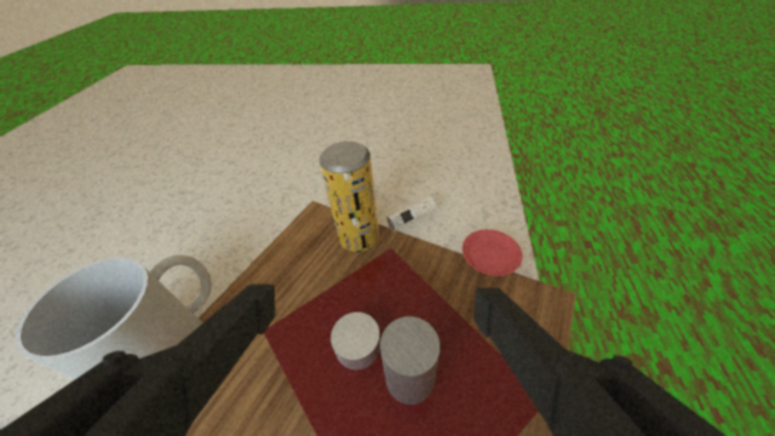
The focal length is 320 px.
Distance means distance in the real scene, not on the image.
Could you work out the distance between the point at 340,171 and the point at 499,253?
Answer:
around 21.7 centimeters
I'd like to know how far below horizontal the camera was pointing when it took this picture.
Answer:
around 46 deg
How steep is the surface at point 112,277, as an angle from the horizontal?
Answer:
around 90 deg
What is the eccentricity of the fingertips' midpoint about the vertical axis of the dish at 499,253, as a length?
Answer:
around 20.1 centimeters
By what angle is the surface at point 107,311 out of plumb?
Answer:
around 0 deg
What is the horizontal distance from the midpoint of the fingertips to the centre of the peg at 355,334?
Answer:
around 5.1 centimeters
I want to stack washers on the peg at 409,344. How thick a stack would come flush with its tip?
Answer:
around 6.8 centimeters
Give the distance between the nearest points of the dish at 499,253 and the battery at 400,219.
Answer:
around 6.3 centimeters
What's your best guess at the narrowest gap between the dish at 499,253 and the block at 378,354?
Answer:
around 6.5 centimeters
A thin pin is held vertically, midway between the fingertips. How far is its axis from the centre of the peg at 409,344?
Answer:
around 2.2 centimeters
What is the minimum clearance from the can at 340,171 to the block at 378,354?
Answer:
around 3.5 centimeters
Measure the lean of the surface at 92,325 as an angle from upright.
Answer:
around 0 deg
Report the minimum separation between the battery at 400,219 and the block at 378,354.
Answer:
around 5.0 centimeters
